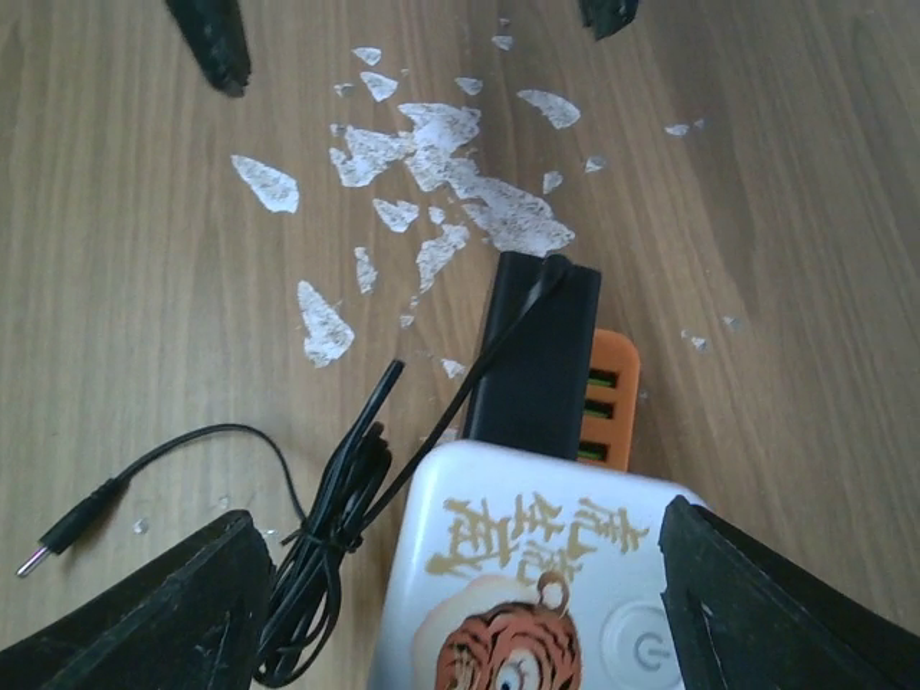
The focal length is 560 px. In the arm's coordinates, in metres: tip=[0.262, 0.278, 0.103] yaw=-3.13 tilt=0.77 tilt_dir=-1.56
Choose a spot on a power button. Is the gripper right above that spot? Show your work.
Power button: pixel (640, 657)
Where the gripper would land: (465, 540)
Gap right in the picture ≈ 0.028 m
Gap up in the picture ≈ -0.019 m
Picture right, in the arm's axes = (cos(yaw), sin(yaw)) = (cos(-3.13), sin(-3.13)) = (-1.000, -0.012)
Picture up, in the arm's axes = (-sin(yaw), cos(yaw)) = (0.012, -1.000)
Move = gap right * picture right + gap up * picture up = 0.028 * (-1.000, -0.012) + (-0.019) * (0.012, -1.000) = (-0.028, 0.019) m
New position = tip + move = (0.262, 0.278) + (-0.028, 0.019) = (0.234, 0.297) m
Distance to move = sqrt((-0.028)^2 + 0.019^2) = 0.034 m
Lined up (within 0.02 m)? 0.034 >= 0.02, so no
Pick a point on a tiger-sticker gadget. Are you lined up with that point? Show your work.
Tiger-sticker gadget: pixel (506, 636)
Where the gripper would land: (465, 540)
Gap right in the picture ≈ 0.007 m
Gap up in the picture ≈ -0.015 m
Picture right, in the arm's axes = (cos(yaw), sin(yaw)) = (cos(-3.13), sin(-3.13)) = (-1.000, -0.012)
Picture up, in the arm's axes = (-sin(yaw), cos(yaw)) = (0.012, -1.000)
Move = gap right * picture right + gap up * picture up = 0.007 * (-1.000, -0.012) + (-0.015) * (0.012, -1.000) = (-0.007, 0.015) m
New position = tip + move = (0.262, 0.278) + (-0.007, 0.015) = (0.255, 0.293) m
Distance to move = sqrt((-0.007)^2 + 0.015^2) = 0.017 m
Lined up (within 0.02 m)? 0.017 < 0.02, so yes
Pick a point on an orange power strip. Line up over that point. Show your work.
Orange power strip: pixel (611, 394)
Where the gripper would land: (465, 540)
Gap right in the picture ≈ 0.043 m
Gap up in the picture ≈ 0.039 m
Picture right, in the arm's axes = (cos(yaw), sin(yaw)) = (cos(-3.13), sin(-3.13)) = (-1.000, -0.012)
Picture up, in the arm's axes = (-sin(yaw), cos(yaw)) = (0.012, -1.000)
Move = gap right * picture right + gap up * picture up = 0.043 * (-1.000, -0.012) + 0.039 * (0.012, -1.000) = (-0.043, -0.040) m
New position = tip + move = (0.262, 0.278) + (-0.043, -0.040) = (0.219, 0.238) m
Distance to move = sqrt((-0.043)^2 + (-0.040)^2) = 0.059 m
Lined up before the move (within 0.02 m)? 0.059 >= 0.02, so no
